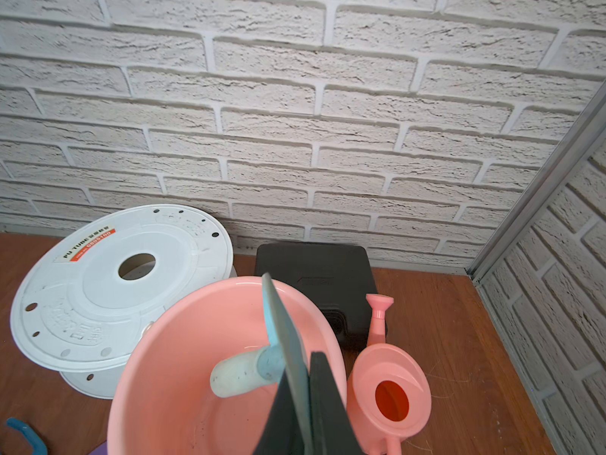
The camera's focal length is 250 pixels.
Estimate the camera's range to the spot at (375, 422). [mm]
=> Close to 290 mm.
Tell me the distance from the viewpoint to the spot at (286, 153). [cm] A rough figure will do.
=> It's 47 cm away.
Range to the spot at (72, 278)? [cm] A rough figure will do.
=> About 41 cm.
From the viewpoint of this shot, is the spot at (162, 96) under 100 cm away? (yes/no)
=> yes
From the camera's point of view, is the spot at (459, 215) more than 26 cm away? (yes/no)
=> yes
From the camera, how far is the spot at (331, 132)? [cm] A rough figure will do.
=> About 44 cm.
